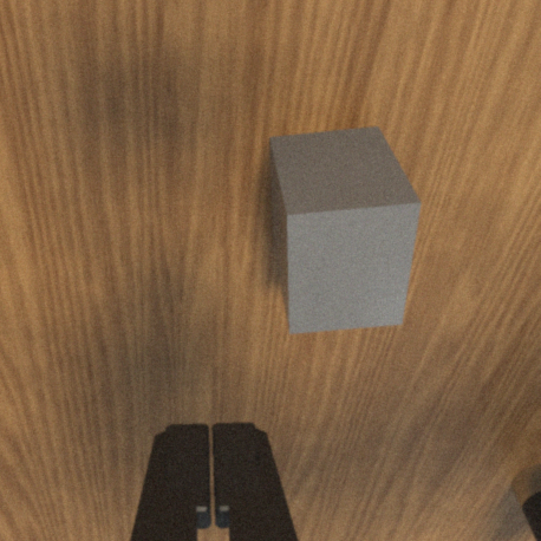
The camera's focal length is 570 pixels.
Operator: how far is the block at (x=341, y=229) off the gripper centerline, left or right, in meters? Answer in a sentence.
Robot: For the fingers to line up with the block at (x=341, y=229), the hand should shift 0.04 m to the right.
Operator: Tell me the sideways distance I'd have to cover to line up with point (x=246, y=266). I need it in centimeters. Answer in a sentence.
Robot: In the left-right direction, point (x=246, y=266) is displaced from the claw by 2 cm to the right.
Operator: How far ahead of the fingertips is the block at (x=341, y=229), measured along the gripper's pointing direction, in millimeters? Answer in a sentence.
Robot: Counting only the direction the gripper points, the block at (x=341, y=229) is ahead of the jaw tips by 72 mm.
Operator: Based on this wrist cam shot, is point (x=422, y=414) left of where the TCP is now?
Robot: No.
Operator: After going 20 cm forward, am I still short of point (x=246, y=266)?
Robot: No.
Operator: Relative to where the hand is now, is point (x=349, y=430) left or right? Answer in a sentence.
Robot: The lateral correction needed for point (x=349, y=430) is to the right.
